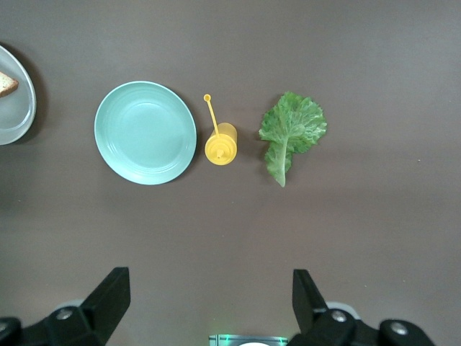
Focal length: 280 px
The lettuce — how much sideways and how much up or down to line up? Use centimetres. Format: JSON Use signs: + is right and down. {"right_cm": 12.9, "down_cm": -10.8}
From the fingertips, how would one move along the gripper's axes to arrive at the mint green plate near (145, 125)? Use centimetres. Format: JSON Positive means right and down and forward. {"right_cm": -15.7, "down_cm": -11.0, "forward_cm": 40.1}
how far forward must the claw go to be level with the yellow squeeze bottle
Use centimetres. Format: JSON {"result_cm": 25.2}
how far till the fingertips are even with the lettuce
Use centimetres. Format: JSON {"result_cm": 37.1}
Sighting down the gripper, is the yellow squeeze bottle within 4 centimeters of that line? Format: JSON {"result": false}
